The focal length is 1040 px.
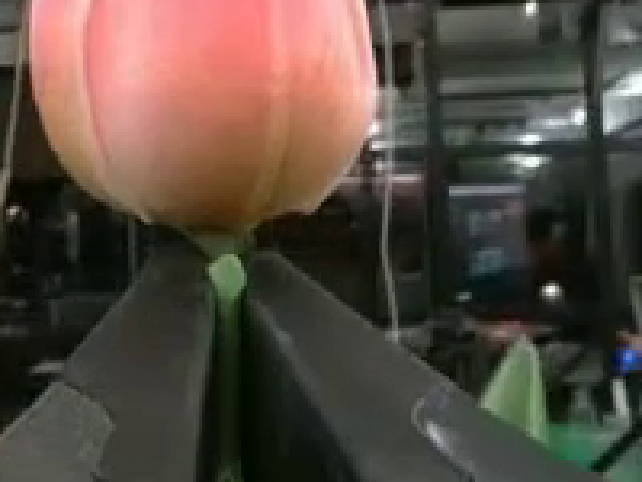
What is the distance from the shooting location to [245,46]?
0.096 meters

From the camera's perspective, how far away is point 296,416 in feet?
0.261

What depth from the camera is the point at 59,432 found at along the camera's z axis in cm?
6.8

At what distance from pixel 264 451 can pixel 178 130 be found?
3.0 centimetres

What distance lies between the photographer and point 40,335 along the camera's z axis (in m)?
4.306

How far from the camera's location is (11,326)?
4.219 metres

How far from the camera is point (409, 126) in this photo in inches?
194.30

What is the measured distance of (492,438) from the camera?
0.236 feet

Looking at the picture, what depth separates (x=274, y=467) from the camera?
0.287 feet

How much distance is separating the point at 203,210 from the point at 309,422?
0.106 feet

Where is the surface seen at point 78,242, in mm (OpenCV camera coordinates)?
(-1050, 10, 4421)

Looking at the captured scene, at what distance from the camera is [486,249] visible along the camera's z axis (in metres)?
3.683

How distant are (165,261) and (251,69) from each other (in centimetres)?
2.1

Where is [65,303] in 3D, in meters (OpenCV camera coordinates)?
(-1.066, 0.263, 4.275)

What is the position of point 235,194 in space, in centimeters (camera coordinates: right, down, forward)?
(-0.8, -0.5, 10.1)
